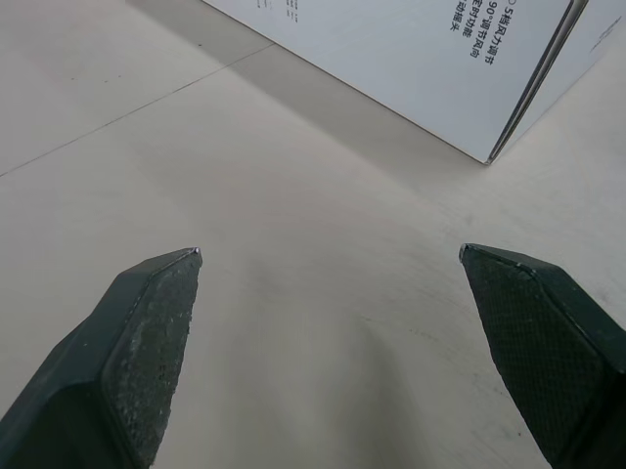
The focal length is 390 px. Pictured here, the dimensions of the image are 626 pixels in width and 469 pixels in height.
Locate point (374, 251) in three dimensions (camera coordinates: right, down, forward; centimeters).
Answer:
(2.3, 0.6, 14.6)

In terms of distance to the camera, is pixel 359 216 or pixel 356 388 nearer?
pixel 356 388

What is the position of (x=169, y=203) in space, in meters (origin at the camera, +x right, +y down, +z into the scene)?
(-0.059, -0.013, 0.158)

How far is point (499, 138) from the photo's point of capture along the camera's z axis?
0.16 metres

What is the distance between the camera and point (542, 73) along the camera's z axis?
0.13m

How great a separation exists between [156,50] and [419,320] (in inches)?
8.75

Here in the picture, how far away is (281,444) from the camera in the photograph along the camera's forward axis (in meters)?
0.10

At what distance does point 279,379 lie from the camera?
11.6 cm

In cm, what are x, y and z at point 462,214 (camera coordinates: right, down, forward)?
(6.2, -0.9, 15.8)

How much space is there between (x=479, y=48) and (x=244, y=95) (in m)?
0.12

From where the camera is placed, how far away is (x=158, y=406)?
7.2 cm

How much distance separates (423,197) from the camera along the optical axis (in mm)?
163

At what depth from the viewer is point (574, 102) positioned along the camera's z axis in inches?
8.11

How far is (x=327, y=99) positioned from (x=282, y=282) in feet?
0.37

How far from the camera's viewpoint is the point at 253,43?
0.24 meters

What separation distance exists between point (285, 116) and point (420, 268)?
106 millimetres

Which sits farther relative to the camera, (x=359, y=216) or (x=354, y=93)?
(x=354, y=93)

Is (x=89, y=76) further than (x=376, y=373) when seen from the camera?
Yes

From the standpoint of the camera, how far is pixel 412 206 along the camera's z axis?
0.526 ft

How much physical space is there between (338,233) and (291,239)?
0.062ft

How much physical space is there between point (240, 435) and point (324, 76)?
0.18 m

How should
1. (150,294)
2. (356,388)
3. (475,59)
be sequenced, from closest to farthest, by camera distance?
1. (150,294)
2. (356,388)
3. (475,59)

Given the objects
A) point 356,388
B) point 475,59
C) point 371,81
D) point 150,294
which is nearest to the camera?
point 150,294
